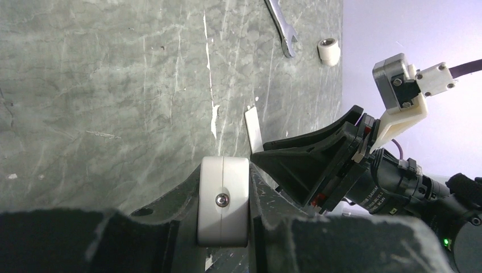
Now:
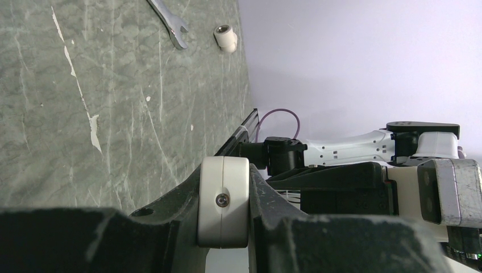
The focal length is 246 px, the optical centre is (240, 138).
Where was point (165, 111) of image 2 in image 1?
[268, 113]
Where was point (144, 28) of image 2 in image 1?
[263, 34]
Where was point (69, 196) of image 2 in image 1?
[188, 171]
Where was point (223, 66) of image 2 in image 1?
[321, 79]
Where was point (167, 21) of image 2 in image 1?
[282, 30]
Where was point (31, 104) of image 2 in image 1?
[178, 87]
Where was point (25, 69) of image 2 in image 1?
[180, 58]
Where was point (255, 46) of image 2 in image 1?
[354, 63]
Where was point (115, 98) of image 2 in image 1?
[233, 93]
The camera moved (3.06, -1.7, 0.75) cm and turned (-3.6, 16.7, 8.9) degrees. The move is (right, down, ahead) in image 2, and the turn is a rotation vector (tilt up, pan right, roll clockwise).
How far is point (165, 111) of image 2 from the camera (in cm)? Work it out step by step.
Match in image 1: (268, 113)
Lens distortion: small
Corrected for the turn = (268, 113) rotated by (3.6, -16.7, -8.9) degrees = (190, 98)
Parallax in x = 190 - 165 = 25 px
Pixels from centre = 190 - 240 = -50 px
Depth = (focal length · move right - pixels from centre · move ahead) / parallax = (246 · 3.06 - (-50) · 0.75) / 25 = (752.76 - (-37.5)) / 25 = 790.26 / 25 = 31.6 cm
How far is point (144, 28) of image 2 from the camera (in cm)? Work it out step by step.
Match in image 1: (263, 34)
Lens distortion: small
Corrected for the turn = (263, 34) rotated by (3.6, -16.7, -8.9) degrees = (172, 16)
Parallax in x = 172 - 144 = 28 px
Pixels from centre = 172 - 240 = -68 px
Depth = (focal length · move right - pixels from centre · move ahead) / parallax = (246 · 3.06 - (-68) · 0.75) / 28 = (752.76 - (-51)) / 28 = 803.76 / 28 = 28.7 cm
